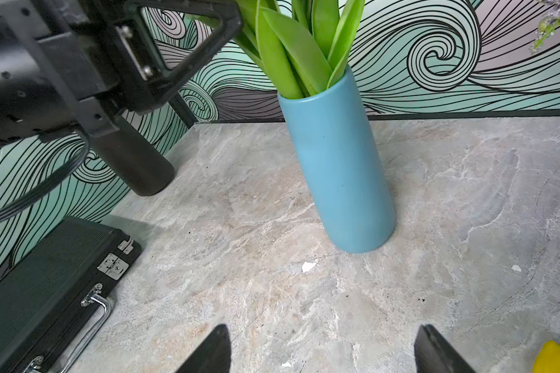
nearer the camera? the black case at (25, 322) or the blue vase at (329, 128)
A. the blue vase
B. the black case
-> A
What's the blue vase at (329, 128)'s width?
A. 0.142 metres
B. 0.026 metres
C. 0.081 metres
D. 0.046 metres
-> C
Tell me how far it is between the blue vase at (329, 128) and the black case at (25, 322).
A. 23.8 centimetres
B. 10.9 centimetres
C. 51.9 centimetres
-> C
